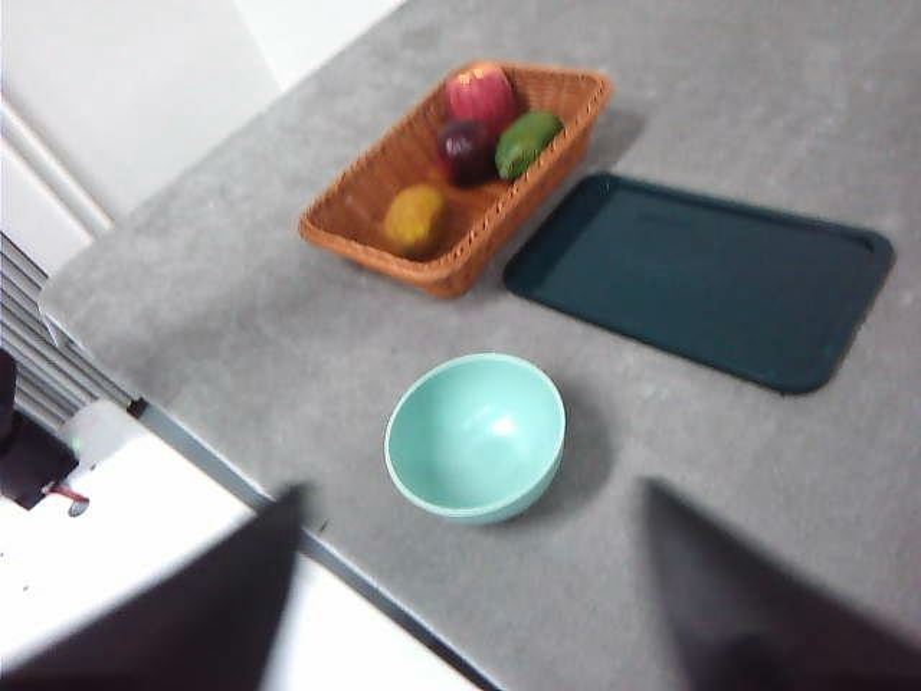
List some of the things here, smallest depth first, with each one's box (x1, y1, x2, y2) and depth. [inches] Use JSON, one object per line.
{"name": "mint green bowl", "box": [384, 354, 566, 523], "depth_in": 18.2}
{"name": "dark green tray", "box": [505, 174, 894, 393], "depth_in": 18.9}
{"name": "yellow lemon", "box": [384, 184, 446, 259], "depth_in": 22.3}
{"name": "green avocado", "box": [495, 111, 563, 180], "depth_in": 23.3}
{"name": "brown wicker basket", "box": [299, 62, 613, 298], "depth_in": 24.8}
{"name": "red apple", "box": [445, 63, 521, 143], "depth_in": 25.1}

